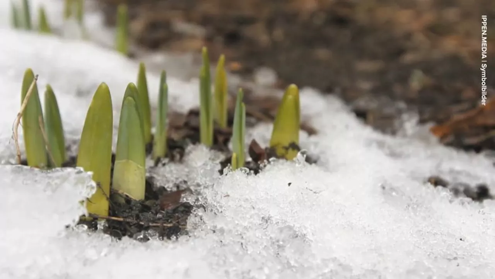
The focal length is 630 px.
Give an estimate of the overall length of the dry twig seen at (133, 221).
5.6 cm

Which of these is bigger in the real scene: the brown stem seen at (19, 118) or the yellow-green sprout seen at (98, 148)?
the yellow-green sprout

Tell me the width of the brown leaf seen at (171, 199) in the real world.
1.0 cm

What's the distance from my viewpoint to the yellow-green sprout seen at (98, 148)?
35.0 cm

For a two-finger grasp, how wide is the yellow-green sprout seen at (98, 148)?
1.8 cm

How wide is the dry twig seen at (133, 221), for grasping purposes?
0.2 cm

